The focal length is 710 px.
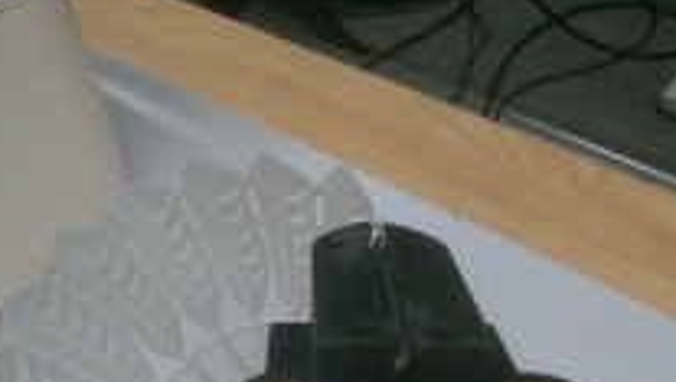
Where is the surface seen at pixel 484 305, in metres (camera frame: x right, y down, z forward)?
(0.069, 0.054, 0.336)

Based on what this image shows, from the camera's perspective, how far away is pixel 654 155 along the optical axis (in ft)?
4.287

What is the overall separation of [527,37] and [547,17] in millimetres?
90

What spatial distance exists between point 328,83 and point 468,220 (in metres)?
0.150

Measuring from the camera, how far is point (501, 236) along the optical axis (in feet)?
1.294

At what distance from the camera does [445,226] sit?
0.370m

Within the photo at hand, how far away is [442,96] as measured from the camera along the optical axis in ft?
4.746

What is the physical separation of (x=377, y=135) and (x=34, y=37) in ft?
0.744

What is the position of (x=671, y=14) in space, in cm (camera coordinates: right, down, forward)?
(71.3, -37.6, 159.3)

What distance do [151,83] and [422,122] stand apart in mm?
178

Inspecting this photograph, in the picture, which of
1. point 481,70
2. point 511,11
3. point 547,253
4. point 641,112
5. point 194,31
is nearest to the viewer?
point 547,253

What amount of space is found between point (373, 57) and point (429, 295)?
4.901ft

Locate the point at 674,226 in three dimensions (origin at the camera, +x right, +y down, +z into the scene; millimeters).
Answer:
(182, 20, 393)

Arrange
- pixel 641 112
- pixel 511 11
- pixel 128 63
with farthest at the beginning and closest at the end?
pixel 511 11 > pixel 641 112 > pixel 128 63

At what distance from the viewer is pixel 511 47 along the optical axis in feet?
5.087

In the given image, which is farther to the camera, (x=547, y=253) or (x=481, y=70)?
(x=481, y=70)

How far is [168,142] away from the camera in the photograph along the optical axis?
427 millimetres

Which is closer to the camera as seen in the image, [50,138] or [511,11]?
[50,138]

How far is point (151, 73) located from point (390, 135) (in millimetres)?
184

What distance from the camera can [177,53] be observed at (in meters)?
0.526

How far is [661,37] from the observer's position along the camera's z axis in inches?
60.69

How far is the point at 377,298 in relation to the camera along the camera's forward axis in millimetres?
91

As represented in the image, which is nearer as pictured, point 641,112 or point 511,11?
point 641,112
